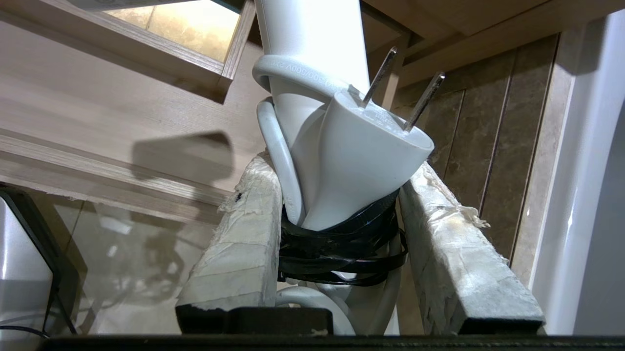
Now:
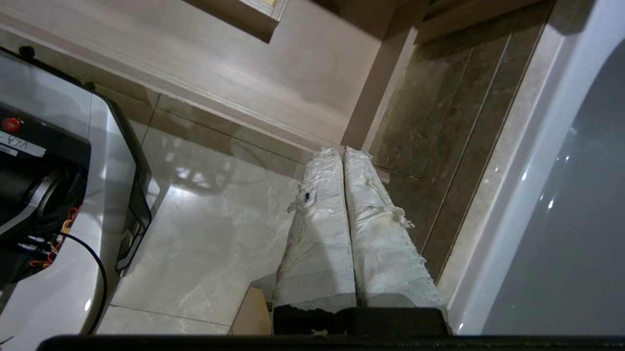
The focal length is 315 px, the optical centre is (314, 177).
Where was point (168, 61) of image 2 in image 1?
[91, 136]
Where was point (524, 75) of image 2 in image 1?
[540, 125]
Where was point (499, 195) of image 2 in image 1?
[537, 278]
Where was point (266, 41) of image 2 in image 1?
[220, 101]
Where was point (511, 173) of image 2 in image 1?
[546, 246]
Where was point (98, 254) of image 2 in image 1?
out of view
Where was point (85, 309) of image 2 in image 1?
out of view
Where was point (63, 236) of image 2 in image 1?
out of view
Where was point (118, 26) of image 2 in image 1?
[16, 97]
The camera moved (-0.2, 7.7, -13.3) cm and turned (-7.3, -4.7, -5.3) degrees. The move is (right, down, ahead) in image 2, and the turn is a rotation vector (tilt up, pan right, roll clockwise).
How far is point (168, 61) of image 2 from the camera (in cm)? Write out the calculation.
In image 1: (91, 136)
Lens distortion: small
Corrected for the turn = (91, 136) rotated by (7.3, 4.7, 5.3) degrees = (128, 79)
Shift in x = 128 − 168 = -40 px
Pixels from centre = 128 − 314 = -186 px
Depth = (focal length × move right − pixels from centre × move ahead) ÷ shift = (315 × (-0.2) − (-186) × (-13.3)) ÷ (-40) = (-63 − 2473.8) ÷ (-40) = -2536.8 ÷ (-40) = 63.4 cm
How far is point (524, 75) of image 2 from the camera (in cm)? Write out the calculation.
In image 1: (540, 125)
Lens distortion: small
Corrected for the turn = (540, 125) rotated by (7.3, 4.7, 5.3) degrees = (595, 102)
Shift in x = 595 − 524 = 71 px
Pixels from centre = 595 − 314 = 281 px
Depth = (focal length × move right − pixels from centre × move ahead) ÷ shift = (315 × (-0.2) − 281 × (-13.3)) ÷ 71 = (-63 − (-3737.3)) ÷ 71 = 3674.3 ÷ 71 = 51.8 cm
